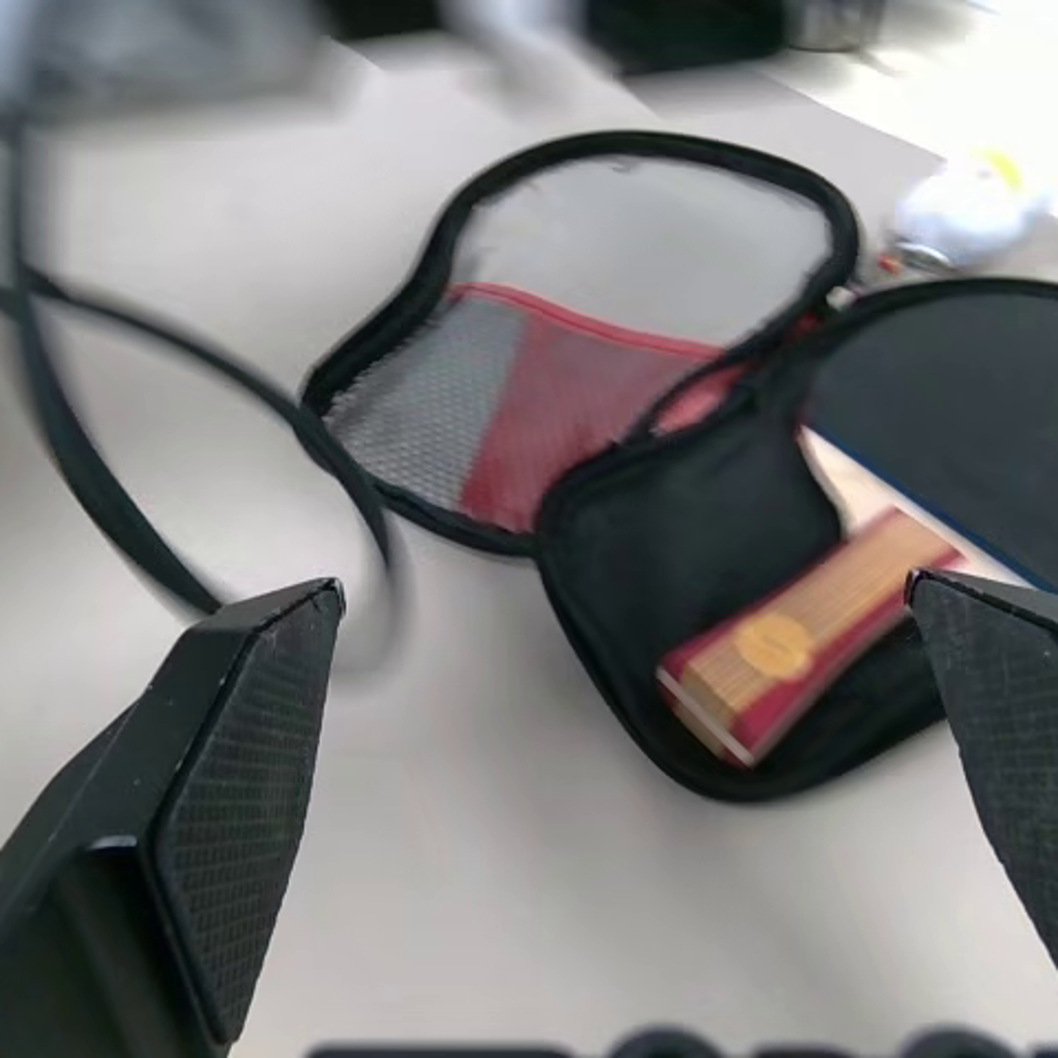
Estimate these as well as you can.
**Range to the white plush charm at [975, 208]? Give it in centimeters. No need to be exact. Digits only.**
36

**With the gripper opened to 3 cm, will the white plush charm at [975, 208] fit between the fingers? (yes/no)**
no

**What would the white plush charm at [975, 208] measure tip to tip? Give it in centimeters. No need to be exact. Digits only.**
7

